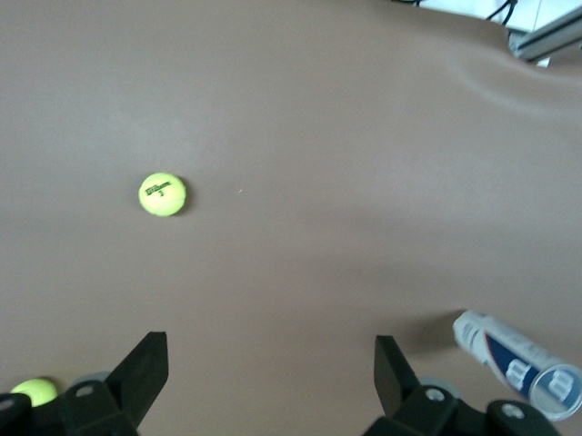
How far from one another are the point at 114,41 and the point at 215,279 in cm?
42.1

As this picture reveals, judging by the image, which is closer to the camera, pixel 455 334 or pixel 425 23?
pixel 425 23

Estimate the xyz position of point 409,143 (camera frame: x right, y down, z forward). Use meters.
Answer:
(0.202, -0.137, 0.615)

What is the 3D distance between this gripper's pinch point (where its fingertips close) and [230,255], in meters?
0.462

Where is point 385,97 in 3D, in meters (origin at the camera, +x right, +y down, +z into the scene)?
(0.156, -0.213, 0.602)

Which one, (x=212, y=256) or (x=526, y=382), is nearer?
(x=526, y=382)

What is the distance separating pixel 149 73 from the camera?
0.568 meters

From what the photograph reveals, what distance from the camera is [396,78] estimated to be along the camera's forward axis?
0.599m

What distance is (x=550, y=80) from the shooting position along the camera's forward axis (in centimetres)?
62.0

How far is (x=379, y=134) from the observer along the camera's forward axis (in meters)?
0.609

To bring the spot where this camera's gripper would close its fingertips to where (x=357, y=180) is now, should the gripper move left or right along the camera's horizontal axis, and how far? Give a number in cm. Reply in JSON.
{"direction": "right", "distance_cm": 12.2}

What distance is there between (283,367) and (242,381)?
0.079m

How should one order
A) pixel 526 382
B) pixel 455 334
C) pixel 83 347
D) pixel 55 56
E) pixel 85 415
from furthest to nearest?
pixel 455 334 > pixel 83 347 > pixel 55 56 > pixel 526 382 > pixel 85 415

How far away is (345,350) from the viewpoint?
65.3cm

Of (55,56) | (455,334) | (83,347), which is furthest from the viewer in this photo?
(455,334)

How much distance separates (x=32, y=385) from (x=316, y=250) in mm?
536

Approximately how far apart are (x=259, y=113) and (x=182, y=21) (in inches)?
7.40

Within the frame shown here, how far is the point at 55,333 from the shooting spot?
608 millimetres

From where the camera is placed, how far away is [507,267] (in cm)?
66.0

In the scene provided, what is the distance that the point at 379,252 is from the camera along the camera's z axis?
0.635 metres

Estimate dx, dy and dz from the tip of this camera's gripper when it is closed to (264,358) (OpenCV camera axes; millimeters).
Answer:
(-44, 187, 478)

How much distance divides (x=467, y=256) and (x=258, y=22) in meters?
0.550

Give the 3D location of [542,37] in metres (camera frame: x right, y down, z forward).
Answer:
(0.397, -0.295, 0.559)

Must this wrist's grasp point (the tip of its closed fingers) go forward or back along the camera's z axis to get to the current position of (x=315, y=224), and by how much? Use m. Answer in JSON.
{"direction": "forward", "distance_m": 0.456}

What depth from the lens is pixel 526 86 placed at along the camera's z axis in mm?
618

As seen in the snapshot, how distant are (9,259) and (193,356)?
34.9cm

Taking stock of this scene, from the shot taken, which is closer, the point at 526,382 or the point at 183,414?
the point at 526,382
